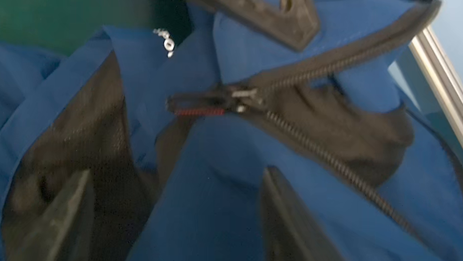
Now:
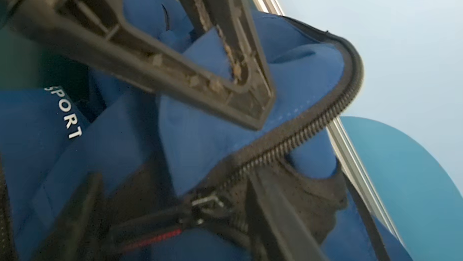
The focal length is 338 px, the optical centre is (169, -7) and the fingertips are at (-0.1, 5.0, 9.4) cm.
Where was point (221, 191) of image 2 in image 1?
[261, 94]
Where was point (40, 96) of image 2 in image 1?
[150, 37]
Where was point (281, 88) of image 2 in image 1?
[326, 22]
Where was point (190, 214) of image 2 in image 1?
[231, 102]
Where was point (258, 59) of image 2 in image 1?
out of view
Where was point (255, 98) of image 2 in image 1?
[298, 26]
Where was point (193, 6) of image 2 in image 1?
out of view
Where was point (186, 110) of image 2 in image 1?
[235, 26]
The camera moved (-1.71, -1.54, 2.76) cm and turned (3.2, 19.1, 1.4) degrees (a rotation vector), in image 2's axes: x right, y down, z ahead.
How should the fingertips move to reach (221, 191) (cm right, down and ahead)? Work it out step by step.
Same point in image 1: (261, 94)
Lens distortion: small
With the camera's turn undone = (261, 94) rotated by (-3.2, -19.1, -1.4) degrees = (149, 110)
Parallax in y = 110 - 191 = -81 px
Pixels from centre = 110 - (-7) = 117 px
Depth = (focal length * move down - pixels from centre * move ahead) / parallax = (338 * (-1.54) - 117 * 2.76) / (-81) = (-520.52 - 322.92) / (-81) = -843.44 / (-81) = 10.4 cm
Right of the camera ~ 1.6 cm
Down from the camera ~ 5.7 cm
From the fingertips = (right, down, depth) - fingertips = (1.6, 5.7, 10.4) - (-0.1, 5.0, 9.4) = (1.7, 0.7, 1.0) cm
Between the fingers? maybe
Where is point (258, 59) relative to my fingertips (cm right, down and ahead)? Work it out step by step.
Same point in image 1: out of view, so can't triangulate
Depth ~ 11.2 cm
Right of the camera ~ 3.0 cm
Down from the camera ~ 2.0 cm
From the fingertips = (right, down, depth) - fingertips = (3.0, 2.0, 11.2) - (-0.1, 5.0, 9.4) = (3.1, -3.0, 1.8) cm
Between the fingers? no
